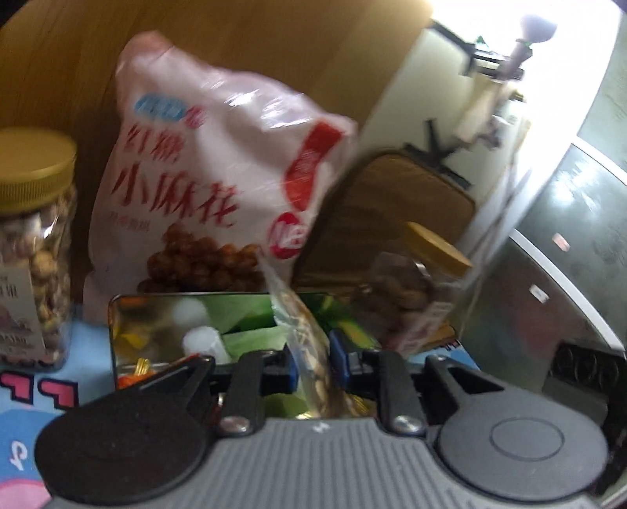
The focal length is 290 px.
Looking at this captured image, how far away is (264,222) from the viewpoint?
9.08 inches

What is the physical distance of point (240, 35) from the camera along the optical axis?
172mm

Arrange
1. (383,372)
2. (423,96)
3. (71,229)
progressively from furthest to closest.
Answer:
(423,96) → (71,229) → (383,372)

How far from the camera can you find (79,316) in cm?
19.1

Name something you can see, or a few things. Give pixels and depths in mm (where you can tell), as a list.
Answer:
- pink bag (203, 188): 186 mm
- nut jar (31, 251)
- seed packet (303, 333)

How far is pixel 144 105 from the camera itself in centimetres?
14.2

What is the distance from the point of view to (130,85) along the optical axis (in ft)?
0.438

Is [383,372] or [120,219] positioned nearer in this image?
[383,372]

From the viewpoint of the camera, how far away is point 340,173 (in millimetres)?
331

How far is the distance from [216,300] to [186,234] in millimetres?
54

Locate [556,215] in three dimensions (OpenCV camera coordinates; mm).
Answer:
(485, -111, 447)

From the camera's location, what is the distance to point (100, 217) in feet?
0.543

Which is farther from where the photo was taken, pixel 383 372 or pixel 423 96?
pixel 423 96

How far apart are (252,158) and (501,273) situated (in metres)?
0.561

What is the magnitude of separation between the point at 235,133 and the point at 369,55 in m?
0.170

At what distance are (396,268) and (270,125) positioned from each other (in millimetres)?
198

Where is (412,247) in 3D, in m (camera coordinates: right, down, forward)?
(0.097, -0.023, 0.299)

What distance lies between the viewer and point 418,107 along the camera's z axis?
12.42 inches
